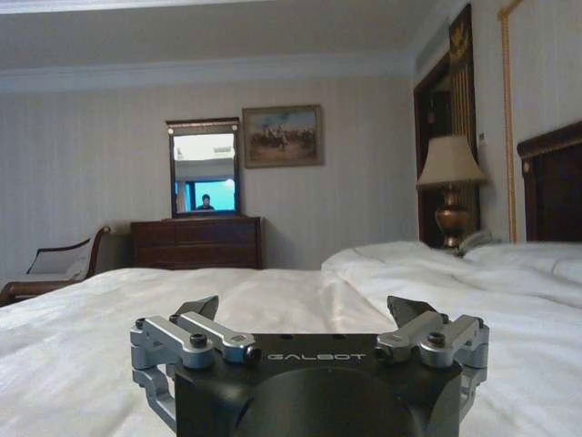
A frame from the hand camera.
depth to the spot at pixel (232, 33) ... 3.01 m
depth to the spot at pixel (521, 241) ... 1.88 m
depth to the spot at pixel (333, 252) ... 3.48 m
